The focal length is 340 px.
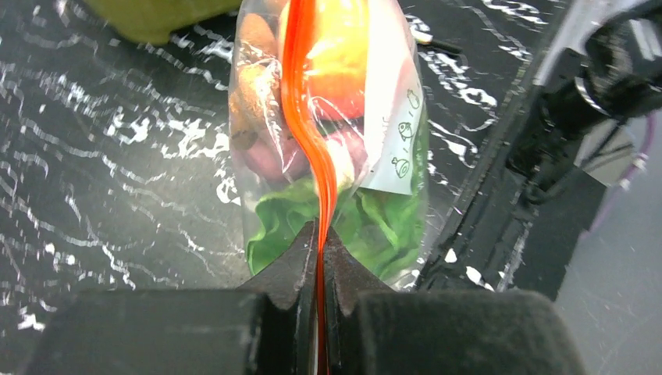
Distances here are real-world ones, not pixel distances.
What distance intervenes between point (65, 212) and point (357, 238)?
30.1cm

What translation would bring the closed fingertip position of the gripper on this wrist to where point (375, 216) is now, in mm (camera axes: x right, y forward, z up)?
(27, 18, 6)

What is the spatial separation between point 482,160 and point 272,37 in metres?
0.305

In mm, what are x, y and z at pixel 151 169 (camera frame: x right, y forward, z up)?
(-174, 335, 22)

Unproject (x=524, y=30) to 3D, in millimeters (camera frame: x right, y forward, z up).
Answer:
(264, 442, 212)

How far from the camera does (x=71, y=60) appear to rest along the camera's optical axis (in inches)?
14.17

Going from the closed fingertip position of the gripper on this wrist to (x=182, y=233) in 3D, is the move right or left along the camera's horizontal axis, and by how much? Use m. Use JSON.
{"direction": "left", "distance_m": 0.134}

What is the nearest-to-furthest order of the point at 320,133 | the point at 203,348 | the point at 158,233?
the point at 203,348 → the point at 320,133 → the point at 158,233

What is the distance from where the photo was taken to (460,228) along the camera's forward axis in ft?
1.164

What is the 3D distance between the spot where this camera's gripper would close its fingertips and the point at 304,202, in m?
0.016

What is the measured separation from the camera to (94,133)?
34.0 centimetres

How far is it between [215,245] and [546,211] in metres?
0.352

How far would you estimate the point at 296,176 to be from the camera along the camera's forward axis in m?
0.151

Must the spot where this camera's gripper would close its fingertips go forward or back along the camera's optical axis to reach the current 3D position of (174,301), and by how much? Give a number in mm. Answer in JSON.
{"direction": "back", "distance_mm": 115}

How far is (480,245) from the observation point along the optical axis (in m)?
0.352

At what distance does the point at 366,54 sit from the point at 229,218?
0.744 feet

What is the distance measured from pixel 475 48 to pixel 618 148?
21.1 centimetres

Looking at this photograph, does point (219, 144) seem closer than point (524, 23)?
Yes

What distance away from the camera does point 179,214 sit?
0.326 m

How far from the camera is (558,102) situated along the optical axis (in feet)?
1.217

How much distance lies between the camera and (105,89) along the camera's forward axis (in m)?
0.355

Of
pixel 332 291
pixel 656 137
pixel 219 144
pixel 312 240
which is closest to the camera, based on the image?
pixel 332 291

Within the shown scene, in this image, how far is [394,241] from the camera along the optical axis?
0.580ft

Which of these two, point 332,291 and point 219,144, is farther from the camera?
point 219,144

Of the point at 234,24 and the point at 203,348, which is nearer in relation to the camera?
the point at 203,348

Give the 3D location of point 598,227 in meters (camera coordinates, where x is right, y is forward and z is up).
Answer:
(0.304, 0.371, -0.041)

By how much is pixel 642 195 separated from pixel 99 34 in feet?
2.123
